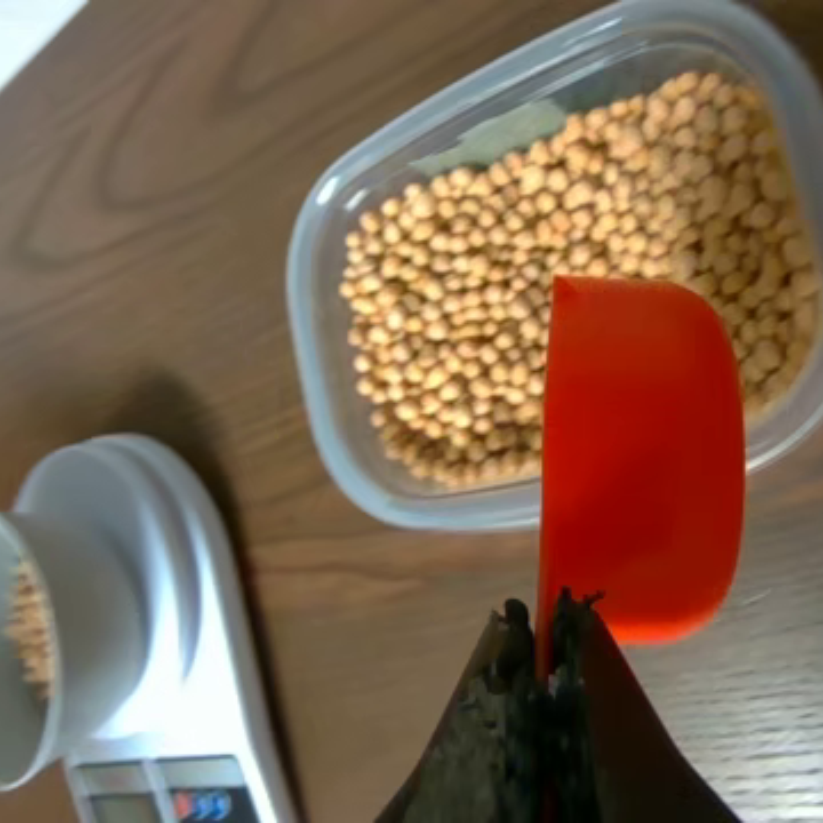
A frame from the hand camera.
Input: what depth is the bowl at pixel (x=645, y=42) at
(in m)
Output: about 0.180 m
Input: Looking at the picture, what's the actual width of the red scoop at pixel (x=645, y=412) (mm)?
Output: about 30 mm
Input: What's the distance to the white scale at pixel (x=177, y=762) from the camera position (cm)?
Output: about 35.4 cm
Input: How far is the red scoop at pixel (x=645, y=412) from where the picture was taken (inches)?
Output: about 4.3 in
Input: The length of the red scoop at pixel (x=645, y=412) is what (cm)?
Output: about 5.6 cm
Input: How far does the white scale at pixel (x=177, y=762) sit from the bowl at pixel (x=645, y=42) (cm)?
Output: about 36.9 cm
